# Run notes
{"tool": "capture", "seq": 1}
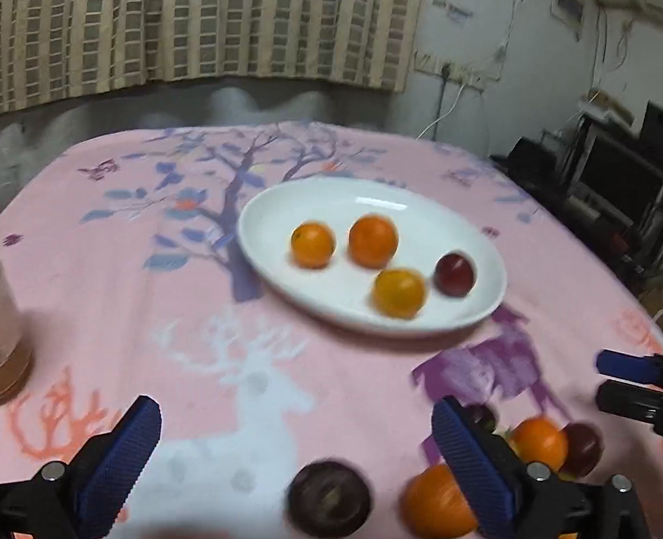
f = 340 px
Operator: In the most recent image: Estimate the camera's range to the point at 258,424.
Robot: The point at 258,424 sits 7.0in from the camera.
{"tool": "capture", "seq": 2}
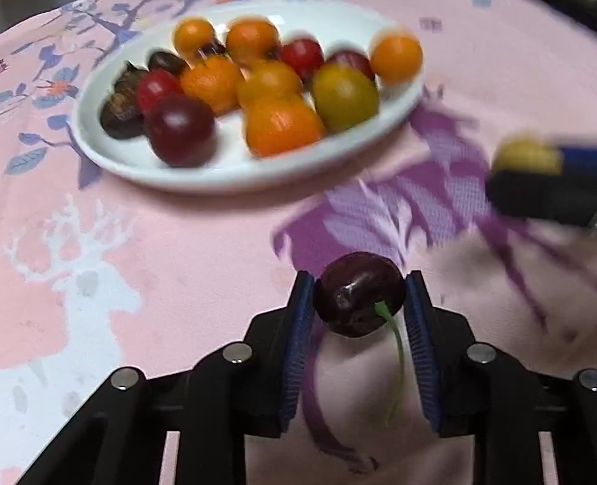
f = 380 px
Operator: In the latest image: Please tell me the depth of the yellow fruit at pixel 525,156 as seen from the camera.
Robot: Seen from the camera, the yellow fruit at pixel 525,156 lies at a depth of 4.0in.
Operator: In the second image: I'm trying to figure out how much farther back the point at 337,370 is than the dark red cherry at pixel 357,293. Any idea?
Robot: The camera's distance to the point at 337,370 is greater than its distance to the dark red cherry at pixel 357,293 by 1.3in.
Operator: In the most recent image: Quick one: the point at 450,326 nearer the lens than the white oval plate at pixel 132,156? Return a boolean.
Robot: True
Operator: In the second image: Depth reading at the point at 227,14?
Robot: In camera coordinates, the point at 227,14 has a depth of 12.1in.
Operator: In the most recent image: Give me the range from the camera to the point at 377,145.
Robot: The estimated depth of the point at 377,145 from the camera is 8.6in.
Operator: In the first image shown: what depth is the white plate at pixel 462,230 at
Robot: The estimated depth of the white plate at pixel 462,230 from the camera is 14.6in.
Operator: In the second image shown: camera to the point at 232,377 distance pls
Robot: Judging by eye, the point at 232,377 is 3.0in from the camera.
